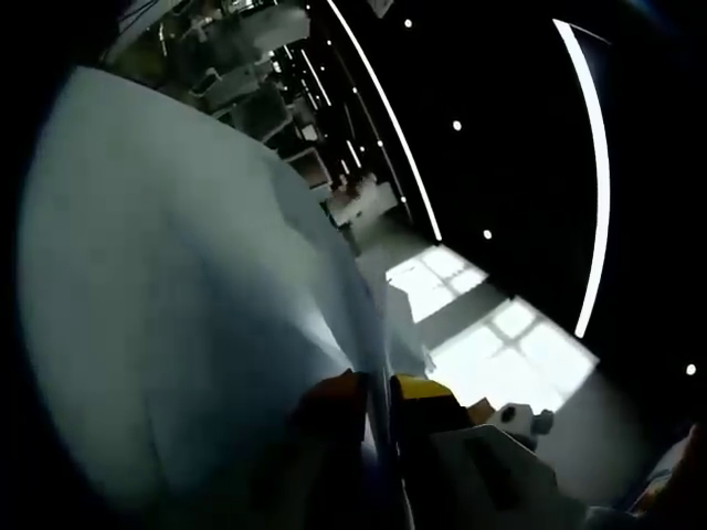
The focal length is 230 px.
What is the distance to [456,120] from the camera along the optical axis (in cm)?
221.3

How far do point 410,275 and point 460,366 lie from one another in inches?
89.54

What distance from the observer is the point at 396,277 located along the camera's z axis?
4728 millimetres

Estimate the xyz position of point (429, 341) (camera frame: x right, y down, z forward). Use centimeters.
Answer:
(78.3, 108.9, 315.2)

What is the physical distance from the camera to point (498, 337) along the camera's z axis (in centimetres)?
273.1

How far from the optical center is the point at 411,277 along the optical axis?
4539 millimetres

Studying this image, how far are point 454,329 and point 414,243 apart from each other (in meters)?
2.817

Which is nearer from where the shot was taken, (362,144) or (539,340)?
(539,340)

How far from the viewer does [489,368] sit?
95.84 inches

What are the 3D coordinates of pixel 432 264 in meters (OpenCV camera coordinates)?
(1.184, -0.023, 4.663)

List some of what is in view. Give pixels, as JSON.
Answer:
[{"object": "bright window", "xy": [498, 342]}, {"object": "sheets", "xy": [187, 319]}]

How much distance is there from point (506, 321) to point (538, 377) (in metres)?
1.006

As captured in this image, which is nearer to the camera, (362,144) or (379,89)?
(379,89)

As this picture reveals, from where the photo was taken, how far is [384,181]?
5.999 m

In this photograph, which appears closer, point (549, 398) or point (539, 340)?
point (549, 398)

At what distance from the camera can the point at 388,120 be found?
4.162m

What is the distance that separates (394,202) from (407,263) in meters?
2.081

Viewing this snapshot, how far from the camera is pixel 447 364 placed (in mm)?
2737
